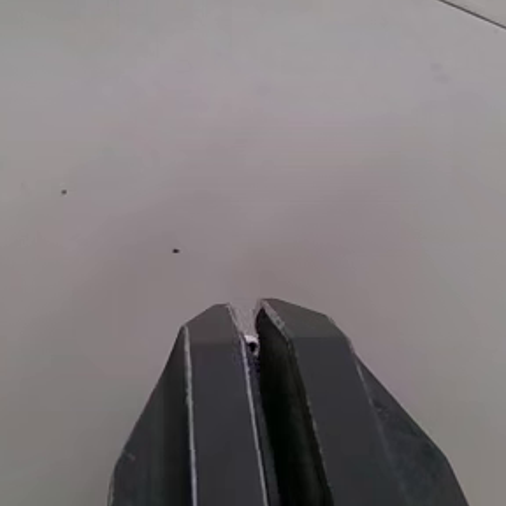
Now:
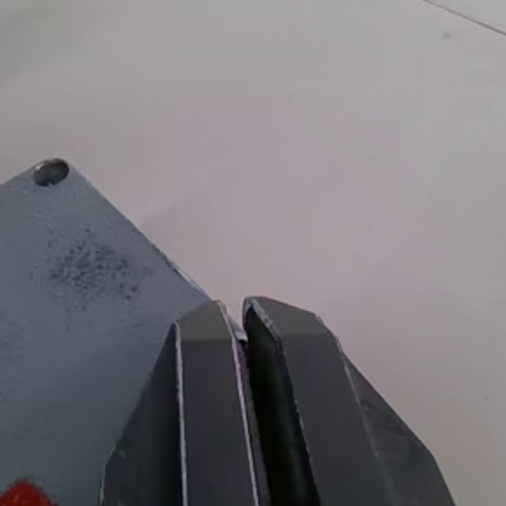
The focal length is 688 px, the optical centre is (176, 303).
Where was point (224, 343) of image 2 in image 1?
on the gripper
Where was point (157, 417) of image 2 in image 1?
on the gripper
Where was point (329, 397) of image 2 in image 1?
on the gripper
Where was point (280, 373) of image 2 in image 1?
on the gripper
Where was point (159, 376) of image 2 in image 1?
on the gripper
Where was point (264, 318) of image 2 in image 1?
on the gripper
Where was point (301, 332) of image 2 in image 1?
on the gripper
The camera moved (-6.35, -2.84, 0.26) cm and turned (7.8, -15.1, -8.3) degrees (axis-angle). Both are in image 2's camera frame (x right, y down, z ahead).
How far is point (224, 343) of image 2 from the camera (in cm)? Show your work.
Match in image 1: it moves with the camera, so can't triangulate
Depth by eye ≈ 7.9 cm
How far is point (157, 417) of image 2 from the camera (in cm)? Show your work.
Match in image 1: it moves with the camera, so can't triangulate
Depth by eye ≈ 7.0 cm
